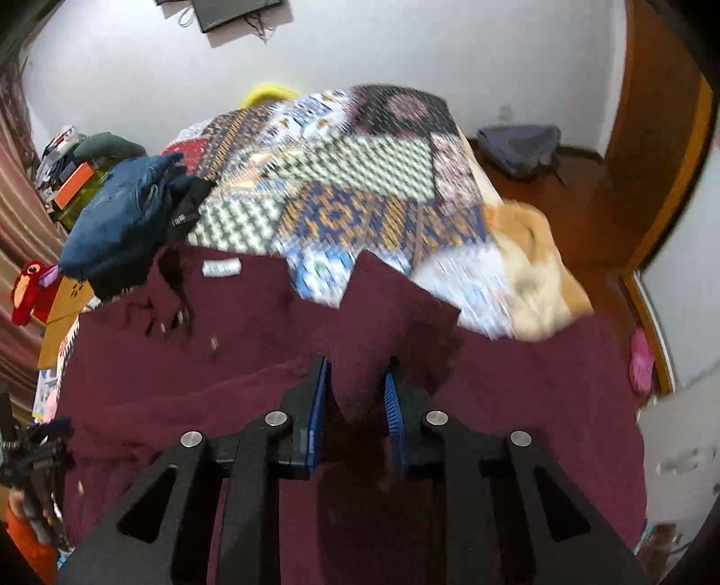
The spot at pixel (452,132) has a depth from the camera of 49 cm.
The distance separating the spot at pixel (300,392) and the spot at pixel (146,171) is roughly 46 cm.
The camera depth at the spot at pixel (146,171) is 32 cm.
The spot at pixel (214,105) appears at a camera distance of 105 cm.
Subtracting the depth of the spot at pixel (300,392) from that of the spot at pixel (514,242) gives 16 cm.
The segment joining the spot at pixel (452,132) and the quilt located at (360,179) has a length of 26 cm.
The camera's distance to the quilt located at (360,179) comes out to 42 cm.
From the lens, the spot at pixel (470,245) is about 26 cm away.
